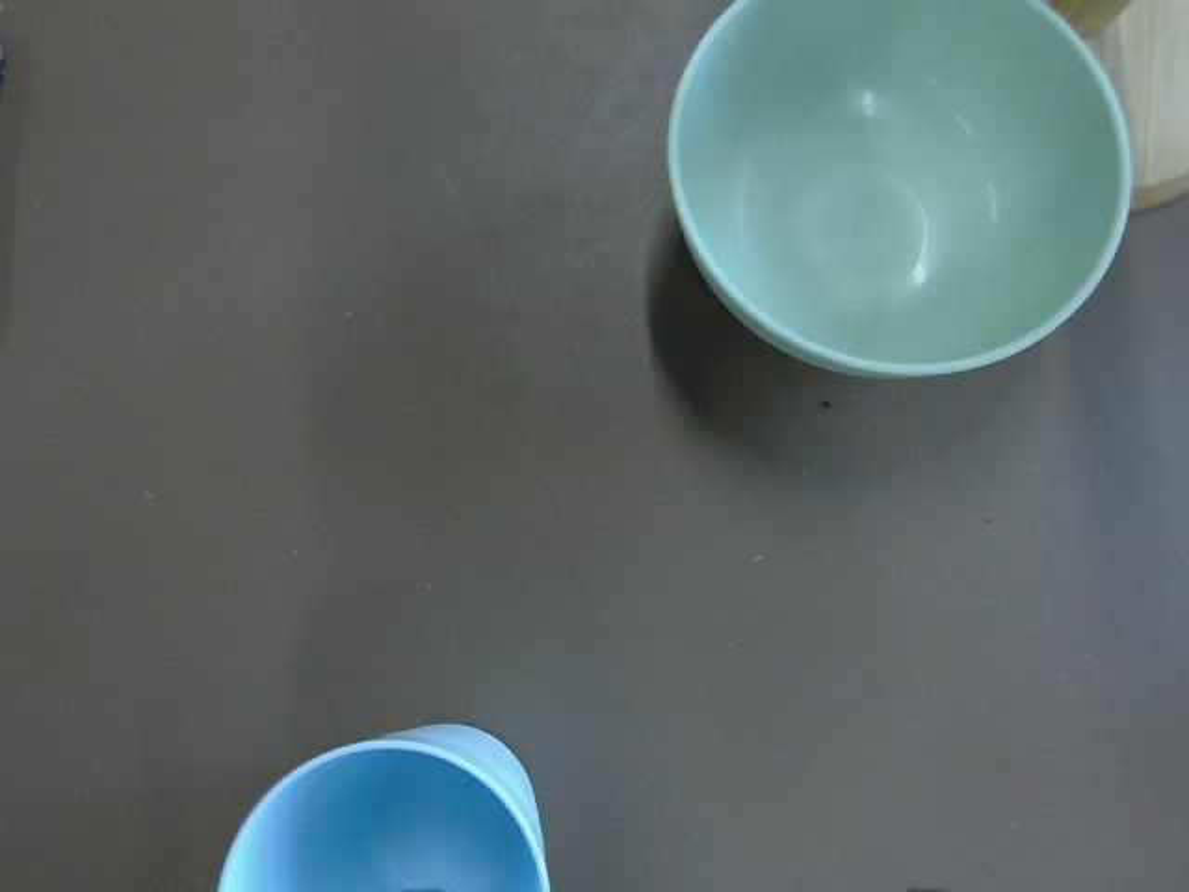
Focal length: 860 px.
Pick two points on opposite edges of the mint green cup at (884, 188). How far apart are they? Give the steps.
Actual span ≈ 13.2 cm
Endpoints: (673, 188), (1130, 188)
Apparent span = 1130 - 673 = 457 px
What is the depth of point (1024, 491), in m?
0.291
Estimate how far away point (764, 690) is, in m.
0.281
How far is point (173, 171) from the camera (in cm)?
31.2
